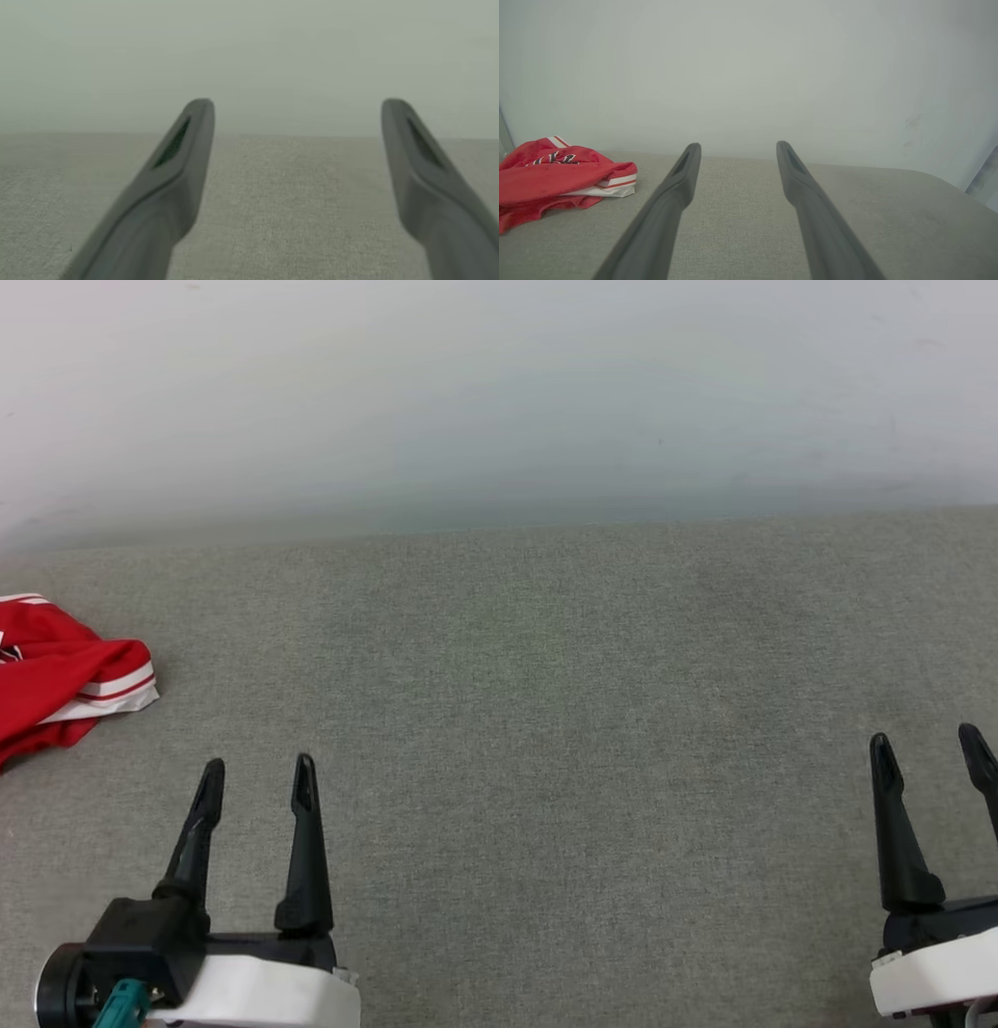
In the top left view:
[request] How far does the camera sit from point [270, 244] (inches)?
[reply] 12.6
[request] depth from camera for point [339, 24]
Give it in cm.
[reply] 56.6
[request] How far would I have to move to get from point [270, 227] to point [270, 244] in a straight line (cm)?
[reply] 1.9
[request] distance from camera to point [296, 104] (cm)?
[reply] 63.7
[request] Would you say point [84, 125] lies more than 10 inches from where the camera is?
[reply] Yes
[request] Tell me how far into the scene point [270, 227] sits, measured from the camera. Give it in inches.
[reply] 13.2
